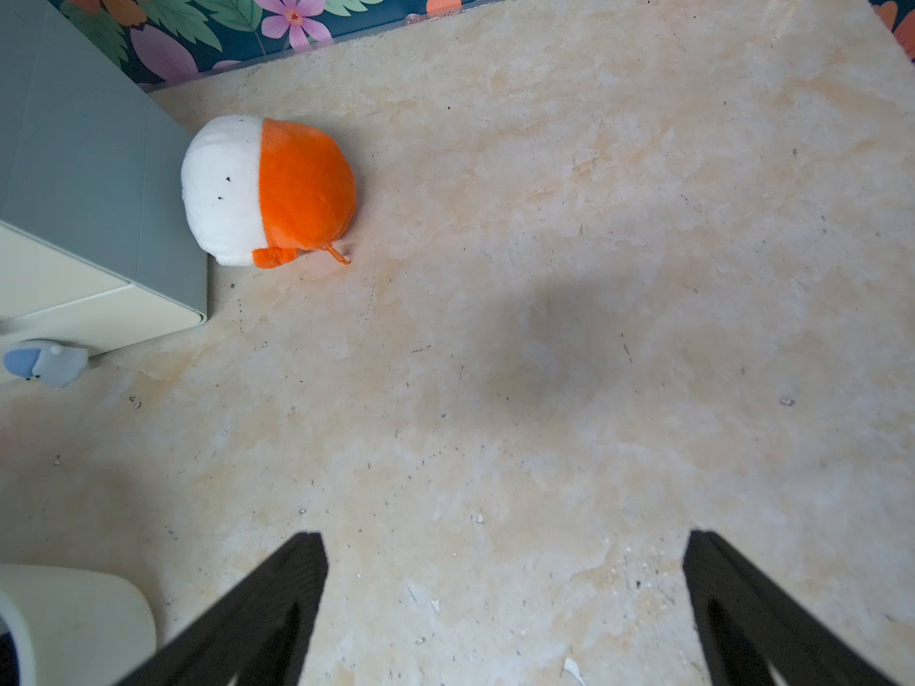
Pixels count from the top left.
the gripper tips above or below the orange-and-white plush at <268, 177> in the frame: below
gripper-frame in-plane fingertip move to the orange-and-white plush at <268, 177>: left: 12.6 cm, up: 6.7 cm
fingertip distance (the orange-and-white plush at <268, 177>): 22.1 cm
